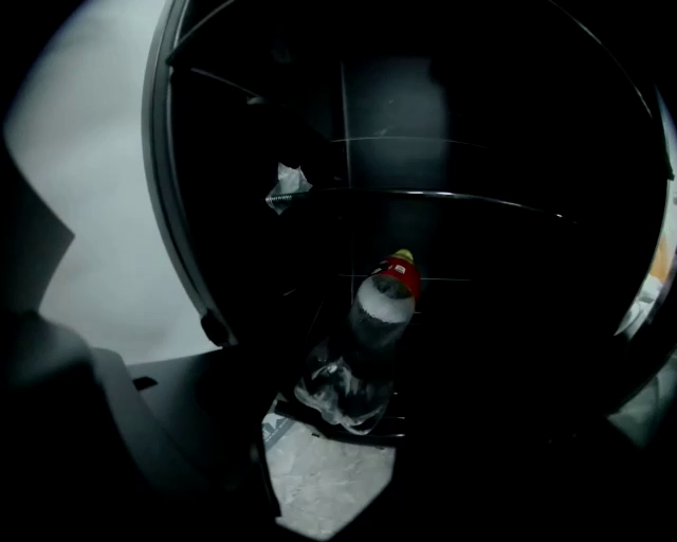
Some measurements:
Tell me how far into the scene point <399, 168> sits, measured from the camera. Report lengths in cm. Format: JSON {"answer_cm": 25.1}
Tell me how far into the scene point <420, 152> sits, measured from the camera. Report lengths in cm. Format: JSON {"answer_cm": 22.9}
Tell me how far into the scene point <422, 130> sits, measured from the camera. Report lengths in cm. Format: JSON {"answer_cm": 21.0}
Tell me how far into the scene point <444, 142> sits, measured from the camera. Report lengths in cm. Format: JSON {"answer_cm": 20.7}
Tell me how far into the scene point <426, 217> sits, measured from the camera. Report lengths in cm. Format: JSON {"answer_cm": 26.9}
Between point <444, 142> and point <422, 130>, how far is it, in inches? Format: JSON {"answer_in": 1.8}
